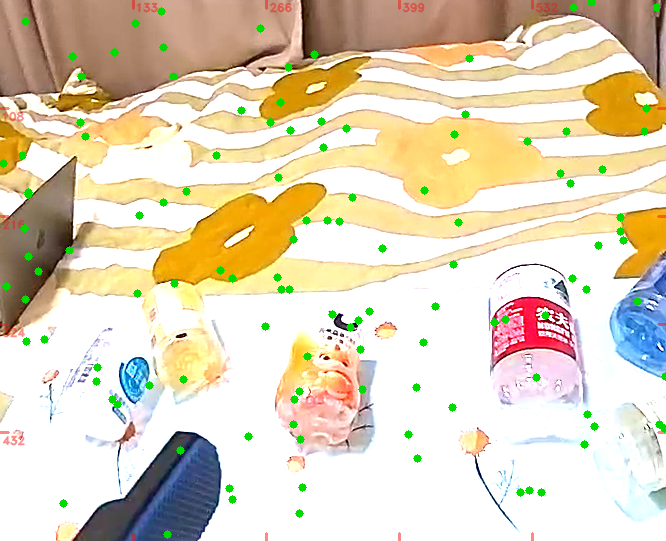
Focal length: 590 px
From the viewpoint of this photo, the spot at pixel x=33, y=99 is 159.0cm away.
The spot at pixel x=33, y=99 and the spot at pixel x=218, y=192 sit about 93.9cm from each other.
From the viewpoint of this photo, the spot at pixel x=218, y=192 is 111.2cm away.
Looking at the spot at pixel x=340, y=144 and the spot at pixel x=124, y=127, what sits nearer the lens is the spot at pixel x=340, y=144.
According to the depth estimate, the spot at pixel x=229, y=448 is 43.7cm from the camera.
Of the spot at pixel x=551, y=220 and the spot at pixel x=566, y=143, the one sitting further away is the spot at pixel x=566, y=143.
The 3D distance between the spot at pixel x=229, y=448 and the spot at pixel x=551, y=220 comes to 51.3cm.
